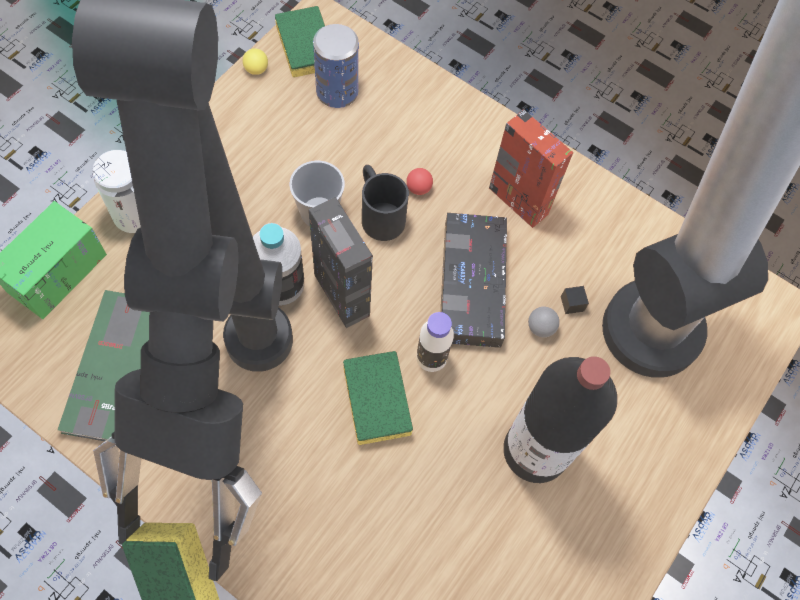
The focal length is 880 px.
The actual length of the can at column 336, row 65 is close to 0.13 m.
The range from the camera to the bottle at column 560, row 418 is 0.93 m.
The ball at column 419, row 181 lies at roughly 1.28 m from the camera.
In camera coordinates, the jar at column 117, row 189 has a depth of 1.16 m.
The camera sees the can at column 336, row 65 at a depth of 1.27 m.
The estimated width of the can at column 336, row 65 is 0.06 m.
Between the can at column 336, row 65 and the ball at column 419, row 181, the distance is 0.21 m.
